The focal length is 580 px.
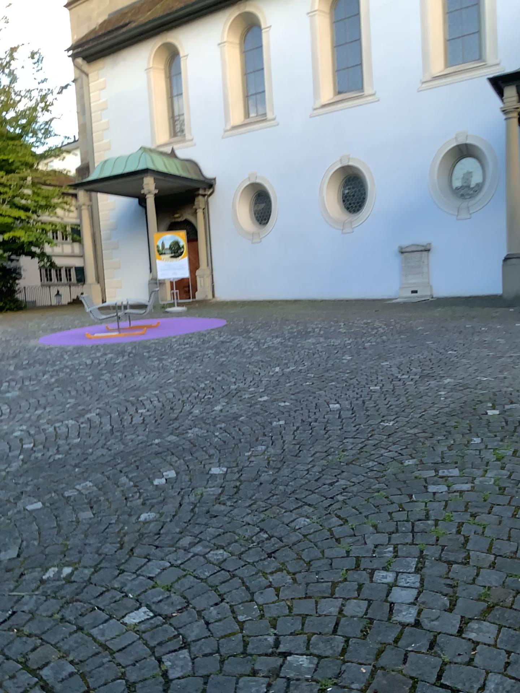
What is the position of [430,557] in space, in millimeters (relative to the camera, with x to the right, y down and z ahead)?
(665, 848, 2230)

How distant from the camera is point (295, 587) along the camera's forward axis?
214 cm

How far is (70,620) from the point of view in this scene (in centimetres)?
211

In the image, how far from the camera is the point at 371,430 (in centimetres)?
395

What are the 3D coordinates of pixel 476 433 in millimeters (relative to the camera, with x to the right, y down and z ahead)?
(1363, 590, 3602)

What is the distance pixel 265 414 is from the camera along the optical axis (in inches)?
185

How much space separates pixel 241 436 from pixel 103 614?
2.12 metres

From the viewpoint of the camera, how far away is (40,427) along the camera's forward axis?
480 centimetres

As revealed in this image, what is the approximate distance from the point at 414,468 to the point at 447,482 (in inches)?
10.5

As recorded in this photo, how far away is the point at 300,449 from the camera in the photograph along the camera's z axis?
374cm

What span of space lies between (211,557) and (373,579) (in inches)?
27.7

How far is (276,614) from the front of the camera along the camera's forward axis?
2.00 m

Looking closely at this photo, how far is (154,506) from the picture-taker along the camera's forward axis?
306 cm

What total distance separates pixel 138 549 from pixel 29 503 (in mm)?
984

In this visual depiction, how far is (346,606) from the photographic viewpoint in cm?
199

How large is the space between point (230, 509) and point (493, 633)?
1.44 metres

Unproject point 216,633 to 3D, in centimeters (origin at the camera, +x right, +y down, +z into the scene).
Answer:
(-14, 99, 194)
